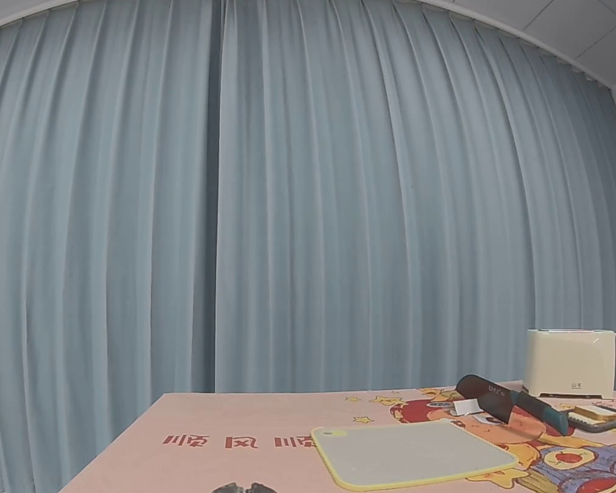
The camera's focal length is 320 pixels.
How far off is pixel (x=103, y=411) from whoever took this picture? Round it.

100 centimeters.

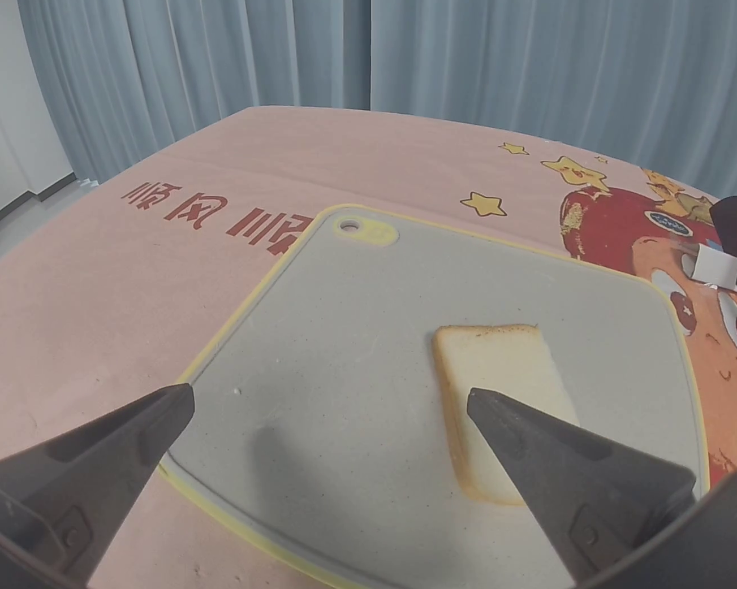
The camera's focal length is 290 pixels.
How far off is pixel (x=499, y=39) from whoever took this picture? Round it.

58 centimeters.

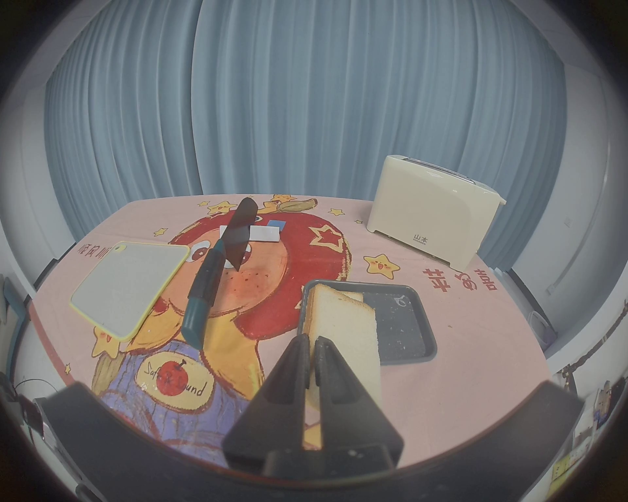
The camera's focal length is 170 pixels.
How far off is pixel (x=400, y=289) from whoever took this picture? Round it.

22 centimeters.

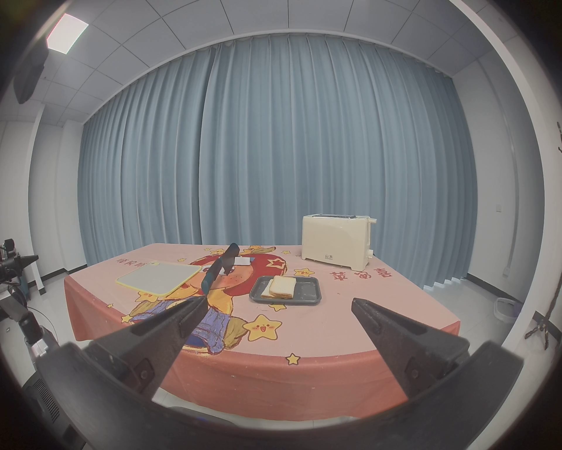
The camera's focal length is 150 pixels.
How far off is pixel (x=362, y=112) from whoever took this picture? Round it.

100 centimeters.

